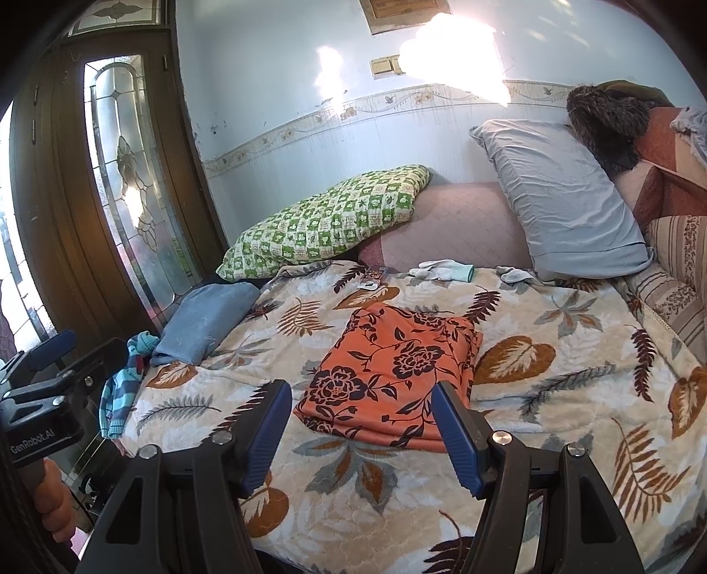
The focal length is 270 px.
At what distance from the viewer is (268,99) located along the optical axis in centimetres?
90.0

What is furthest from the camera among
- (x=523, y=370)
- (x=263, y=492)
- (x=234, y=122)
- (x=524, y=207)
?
(x=234, y=122)

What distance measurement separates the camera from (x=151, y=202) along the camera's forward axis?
0.905 m

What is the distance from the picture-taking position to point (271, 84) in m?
0.853

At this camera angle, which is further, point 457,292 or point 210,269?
point 210,269

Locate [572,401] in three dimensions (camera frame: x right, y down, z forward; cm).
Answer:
(31.8, 13.4, 29.1)

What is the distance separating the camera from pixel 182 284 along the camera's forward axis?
112.2cm

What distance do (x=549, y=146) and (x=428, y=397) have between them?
78.3 cm

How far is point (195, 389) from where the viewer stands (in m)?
0.489

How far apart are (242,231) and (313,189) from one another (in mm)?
533

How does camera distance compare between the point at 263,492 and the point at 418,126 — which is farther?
the point at 418,126

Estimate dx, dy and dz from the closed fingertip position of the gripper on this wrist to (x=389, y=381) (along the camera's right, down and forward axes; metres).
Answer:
(0.041, 0.059, 0.229)

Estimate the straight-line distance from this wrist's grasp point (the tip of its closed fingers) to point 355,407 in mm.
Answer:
220

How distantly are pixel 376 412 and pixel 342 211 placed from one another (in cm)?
57.7

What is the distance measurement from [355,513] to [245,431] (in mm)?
263

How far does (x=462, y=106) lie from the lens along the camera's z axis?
0.699 meters

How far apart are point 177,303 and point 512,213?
4.584 ft

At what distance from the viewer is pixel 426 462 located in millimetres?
296

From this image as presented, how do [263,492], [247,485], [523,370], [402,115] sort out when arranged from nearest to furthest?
1. [247,485]
2. [263,492]
3. [523,370]
4. [402,115]

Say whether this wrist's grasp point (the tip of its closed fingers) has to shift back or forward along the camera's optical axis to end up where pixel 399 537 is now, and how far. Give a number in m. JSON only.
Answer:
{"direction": "forward", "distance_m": 0.091}

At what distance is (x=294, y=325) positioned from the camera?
2.101 feet

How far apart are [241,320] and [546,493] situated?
76.5 centimetres

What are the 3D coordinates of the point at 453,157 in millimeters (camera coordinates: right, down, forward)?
(344, -555, 824)

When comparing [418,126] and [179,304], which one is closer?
[418,126]

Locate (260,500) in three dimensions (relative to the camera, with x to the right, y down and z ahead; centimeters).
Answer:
(-13.2, 25.5, 28.4)

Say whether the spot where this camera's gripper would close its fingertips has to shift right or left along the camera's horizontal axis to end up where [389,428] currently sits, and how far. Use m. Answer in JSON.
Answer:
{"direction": "right", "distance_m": 0.037}

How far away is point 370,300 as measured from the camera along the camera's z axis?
67.4cm
